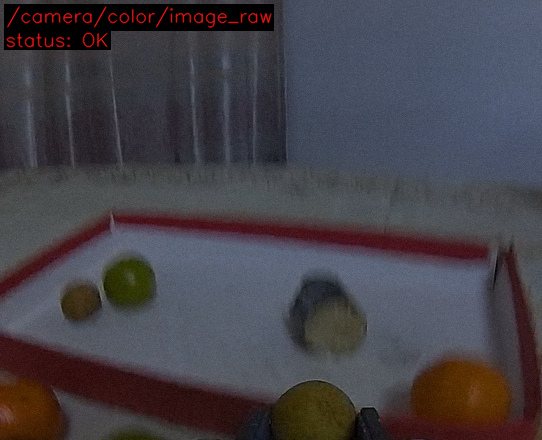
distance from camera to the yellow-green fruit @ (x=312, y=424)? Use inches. 4.8 inches, roughly.
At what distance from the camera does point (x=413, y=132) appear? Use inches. Somewhere near 46.7 inches.
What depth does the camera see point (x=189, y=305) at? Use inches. Close to 12.7 inches.
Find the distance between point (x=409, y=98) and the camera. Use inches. It's roughly 46.1 inches from the lens.
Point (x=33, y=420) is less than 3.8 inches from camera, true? no
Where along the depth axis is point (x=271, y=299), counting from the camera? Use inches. Roughly 12.9 inches.
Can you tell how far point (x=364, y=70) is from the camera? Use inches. Somewhere near 48.6 inches.
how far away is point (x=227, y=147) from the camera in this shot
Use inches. Depth: 54.3 inches.
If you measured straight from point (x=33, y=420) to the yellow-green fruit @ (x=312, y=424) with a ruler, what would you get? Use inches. Around 5.1 inches.
